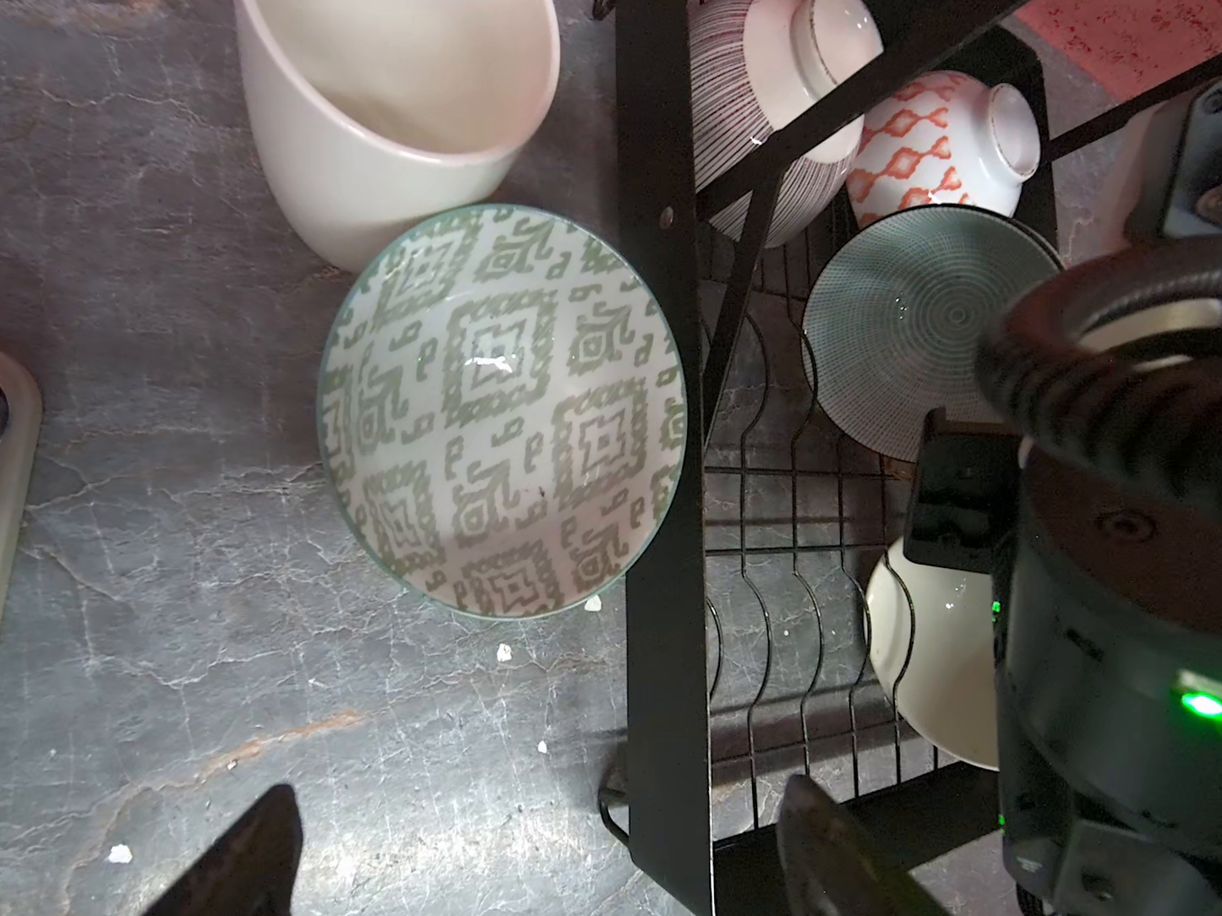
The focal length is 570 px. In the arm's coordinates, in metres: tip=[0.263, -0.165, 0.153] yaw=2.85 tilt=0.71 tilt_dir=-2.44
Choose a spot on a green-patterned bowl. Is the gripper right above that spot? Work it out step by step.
Green-patterned bowl: at (498, 406)
Where the gripper would land: (376, 663)
Gap right in the picture ≈ 0.038 m
Gap up in the picture ≈ 0.093 m
Picture right, in the arm's axes = (cos(yaw), sin(yaw)) = (cos(2.85), sin(2.85)) = (-0.958, 0.287)
Picture up, in the arm's axes = (-sin(yaw), cos(yaw)) = (-0.287, -0.958)
Move = gap right * picture right + gap up * picture up = 0.038 * (-0.958, 0.287) + 0.093 * (-0.287, -0.958) = (-0.063, -0.078) m
Goal = tip + move = (0.263, -0.165) + (-0.063, -0.078) = (0.200, -0.243) m
Length of the move = sqrt((-0.063)^2 + (-0.078)^2) = 0.100 m
Lined up (within 0.02 m)? 0.100 >= 0.02, so no
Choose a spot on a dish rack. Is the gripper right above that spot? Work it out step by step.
Dish rack: at (668, 693)
Where the gripper would land: (376, 663)
Gap right in the picture ≈ 0.099 m
Gap up in the picture ≈ -0.010 m
Picture right, in the arm's axes = (cos(yaw), sin(yaw)) = (cos(2.85), sin(2.85)) = (-0.958, 0.287)
Picture up, in the arm's axes = (-sin(yaw), cos(yaw)) = (-0.287, -0.958)
Move = gap right * picture right + gap up * picture up = 0.099 * (-0.958, 0.287) + (-0.010) * (-0.287, -0.958) = (-0.092, 0.038) m
Goal = tip + move = (0.263, -0.165) + (-0.092, 0.038) = (0.171, -0.127) m
Length of the move = sqrt((-0.092)^2 + 0.038^2) = 0.100 m
Lined up (within 0.02 m)? 0.100 >= 0.02, so no
